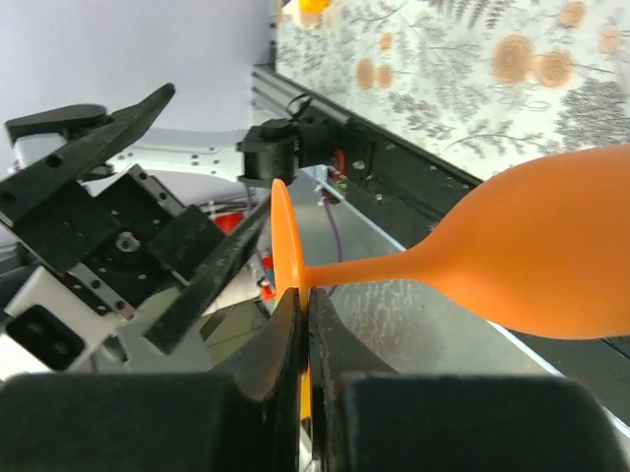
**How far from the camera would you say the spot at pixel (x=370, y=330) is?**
68.7cm

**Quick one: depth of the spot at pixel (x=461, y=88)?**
43.2cm

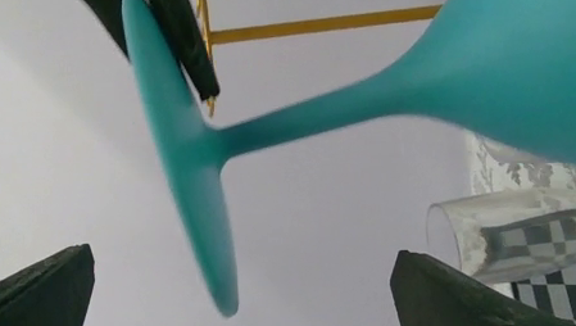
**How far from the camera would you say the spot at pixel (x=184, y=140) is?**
10.5cm

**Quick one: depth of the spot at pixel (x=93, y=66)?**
77.0cm

